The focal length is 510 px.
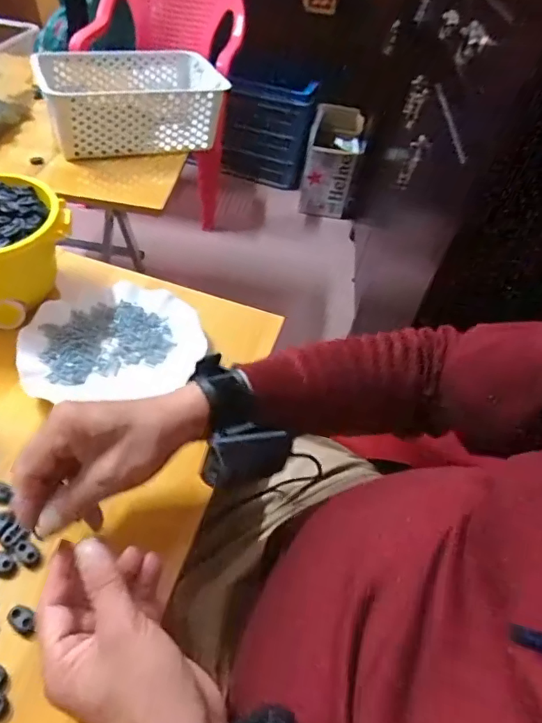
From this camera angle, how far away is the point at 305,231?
1.734m

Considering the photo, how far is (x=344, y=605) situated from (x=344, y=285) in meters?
1.315

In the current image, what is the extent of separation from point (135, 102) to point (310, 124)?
1.030 m

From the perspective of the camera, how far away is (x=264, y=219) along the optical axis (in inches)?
74.88

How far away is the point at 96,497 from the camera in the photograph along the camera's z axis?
0.322 m

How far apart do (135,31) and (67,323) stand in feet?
4.663

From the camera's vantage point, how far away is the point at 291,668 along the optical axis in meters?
0.396

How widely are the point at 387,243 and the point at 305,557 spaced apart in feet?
5.046

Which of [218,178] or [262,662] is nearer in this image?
[262,662]

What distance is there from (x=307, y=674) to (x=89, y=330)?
14.43 inches

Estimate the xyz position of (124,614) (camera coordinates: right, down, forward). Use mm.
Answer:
(-86, 146, 294)

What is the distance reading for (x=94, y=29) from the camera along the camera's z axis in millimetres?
1324

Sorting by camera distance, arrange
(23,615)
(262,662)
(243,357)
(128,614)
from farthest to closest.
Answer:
(243,357) > (262,662) > (23,615) > (128,614)

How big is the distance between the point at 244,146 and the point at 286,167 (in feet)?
0.546

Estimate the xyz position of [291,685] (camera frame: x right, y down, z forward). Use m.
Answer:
(0.011, 0.234, 0.389)

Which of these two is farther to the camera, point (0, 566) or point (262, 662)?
point (262, 662)

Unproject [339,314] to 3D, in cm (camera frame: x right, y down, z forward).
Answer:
(20.6, -15.6, 165.8)

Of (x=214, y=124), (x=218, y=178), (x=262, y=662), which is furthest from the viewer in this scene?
(x=218, y=178)

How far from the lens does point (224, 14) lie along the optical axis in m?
1.402

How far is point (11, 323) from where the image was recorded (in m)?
0.509

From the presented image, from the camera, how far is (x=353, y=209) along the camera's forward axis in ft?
5.825

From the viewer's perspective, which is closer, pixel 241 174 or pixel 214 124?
pixel 214 124

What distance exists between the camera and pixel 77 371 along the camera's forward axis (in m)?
0.482
